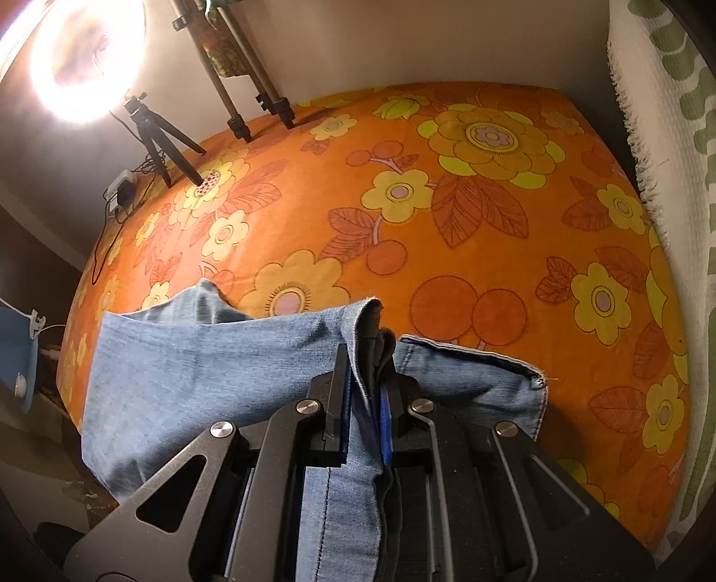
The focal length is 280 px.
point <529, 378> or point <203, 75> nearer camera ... Point <529, 378>
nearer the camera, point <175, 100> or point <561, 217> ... Point <561, 217>
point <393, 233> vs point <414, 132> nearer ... Point <393, 233>
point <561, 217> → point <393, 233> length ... 15.1 centimetres
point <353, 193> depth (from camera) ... 25.2 centimetres
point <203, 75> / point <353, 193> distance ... 40.4 centimetres
